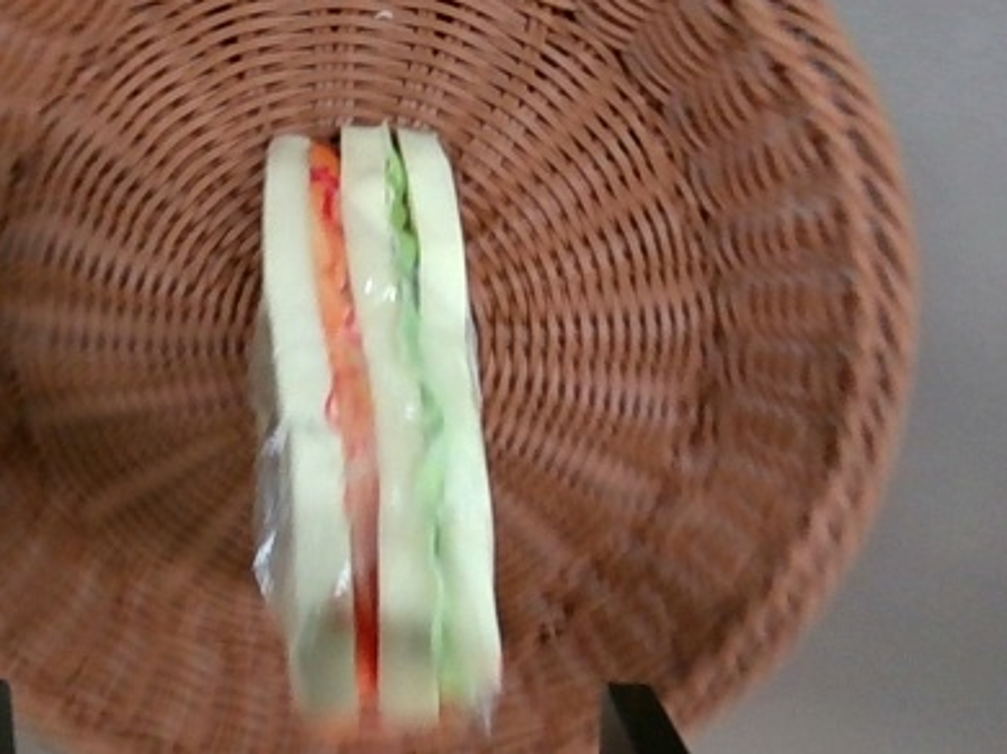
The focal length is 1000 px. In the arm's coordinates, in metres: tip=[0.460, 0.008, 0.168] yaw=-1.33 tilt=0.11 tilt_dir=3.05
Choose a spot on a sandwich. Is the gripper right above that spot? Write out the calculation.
Sandwich: pixel (378, 432)
Going straight down, the gripper lands at: (340, 552)
Gap right in the picture: about 0.008 m
Gap up in the picture: about 0.023 m
Picture right, in the arm's axes = (cos(yaw), sin(yaw)) = (cos(-1.33), sin(-1.33)) = (0.238, -0.971)
Picture up, in the arm's axes = (-sin(yaw), cos(yaw)) = (0.971, 0.238)
Move = gap right * picture right + gap up * picture up = 0.008 * (0.238, -0.971) + 0.023 * (0.971, 0.238) = (0.024, -0.002) m
New position = tip + move = (0.460, 0.008) + (0.024, -0.002) = (0.484, 0.006) m
Length of the move = sqrt(0.024^2 + (-0.002)^2) = 0.024 m
Lined up (within 0.02 m)? 0.024 >= 0.02, so no
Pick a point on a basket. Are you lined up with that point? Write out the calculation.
Basket: pixel (21, 132)
Going straight down, the gripper lands at: (340, 552)
Gap right in the picture: about -0.097 m
Gap up in the picture: about 0.088 m
Picture right, in the arm's axes = (cos(yaw), sin(yaw)) = (cos(-1.33), sin(-1.33)) = (0.238, -0.971)
Picture up, in the arm's axes = (-sin(yaw), cos(yaw)) = (0.971, 0.238)
Move = gap right * picture right + gap up * picture up = -0.097 * (0.238, -0.971) + 0.088 * (0.971, 0.238) = (0.062, 0.115) m
New position = tip + move = (0.460, 0.008) + (0.062, 0.115) = (0.522, 0.123) m
Length of the move = sqrt(0.062^2 + 0.115^2) = 0.131 m
Lined up (within 0.02 m)? 0.131 >= 0.02, so no
